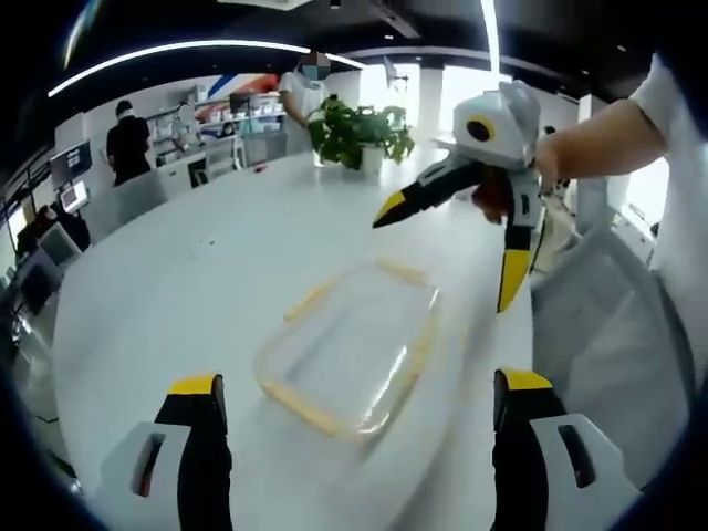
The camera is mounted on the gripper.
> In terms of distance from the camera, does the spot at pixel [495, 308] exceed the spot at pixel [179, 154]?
no
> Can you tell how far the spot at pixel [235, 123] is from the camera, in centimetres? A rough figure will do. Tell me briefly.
The spot at pixel [235, 123] has a depth from the camera of 340 cm.
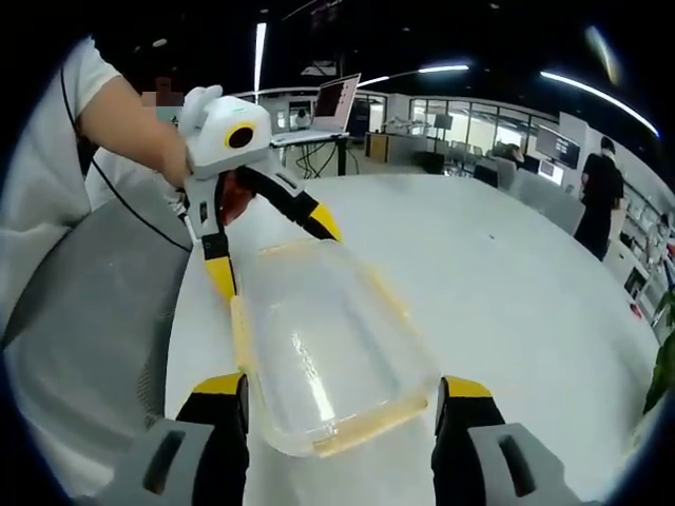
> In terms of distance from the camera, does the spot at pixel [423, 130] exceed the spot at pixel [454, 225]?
yes
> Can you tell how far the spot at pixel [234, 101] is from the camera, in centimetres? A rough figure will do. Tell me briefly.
The spot at pixel [234, 101] has a depth from the camera of 13 cm.
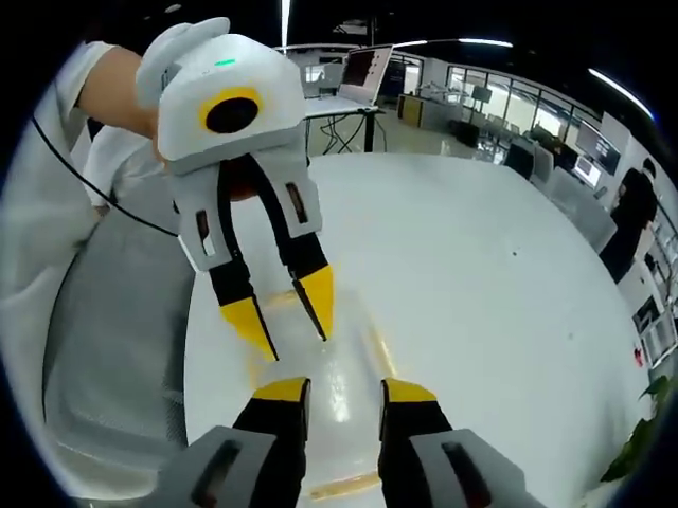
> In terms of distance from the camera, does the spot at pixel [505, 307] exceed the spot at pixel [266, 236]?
no
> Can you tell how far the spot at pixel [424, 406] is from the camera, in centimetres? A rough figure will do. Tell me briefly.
The spot at pixel [424, 406] has a depth from the camera of 8 cm.
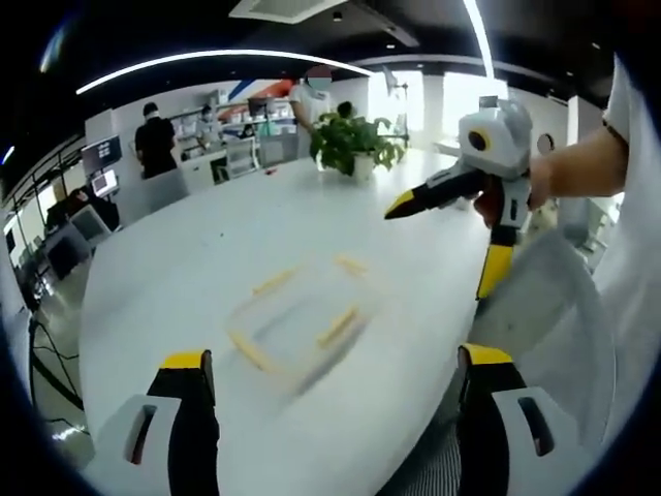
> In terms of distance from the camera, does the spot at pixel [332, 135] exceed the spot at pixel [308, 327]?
yes
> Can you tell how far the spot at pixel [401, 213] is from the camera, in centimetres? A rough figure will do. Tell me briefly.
The spot at pixel [401, 213] has a depth from the camera of 26 cm.
